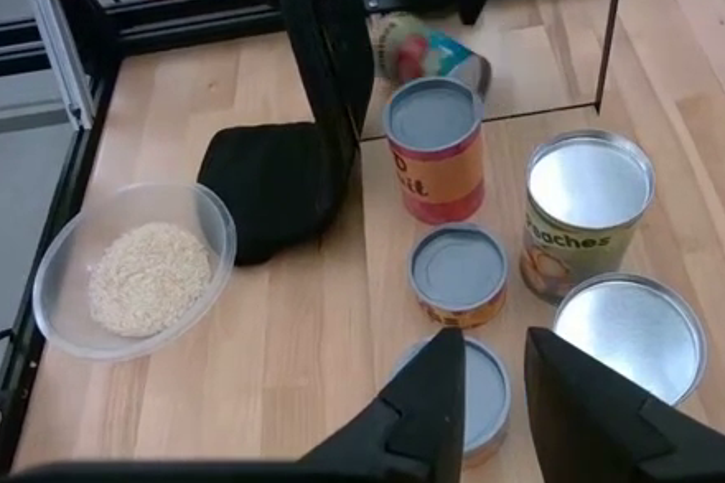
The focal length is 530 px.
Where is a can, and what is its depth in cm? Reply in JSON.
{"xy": [589, 187], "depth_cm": 28.9}
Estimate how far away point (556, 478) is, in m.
0.087
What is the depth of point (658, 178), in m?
0.456
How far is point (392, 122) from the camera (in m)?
0.344
